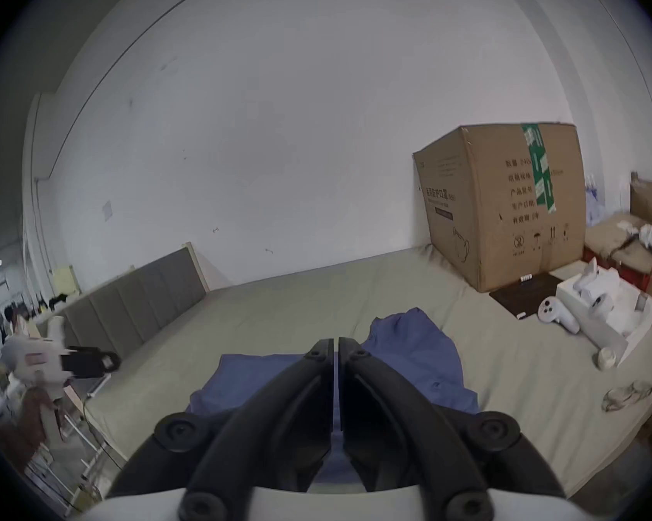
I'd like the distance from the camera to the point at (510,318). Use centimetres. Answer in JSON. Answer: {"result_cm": 41.6}
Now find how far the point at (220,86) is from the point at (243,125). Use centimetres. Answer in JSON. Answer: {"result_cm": 37.0}
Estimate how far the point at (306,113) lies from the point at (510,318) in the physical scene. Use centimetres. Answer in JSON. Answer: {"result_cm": 125.4}
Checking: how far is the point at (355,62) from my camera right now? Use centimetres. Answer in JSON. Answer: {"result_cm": 86.0}
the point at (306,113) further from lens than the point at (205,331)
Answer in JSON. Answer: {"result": true}
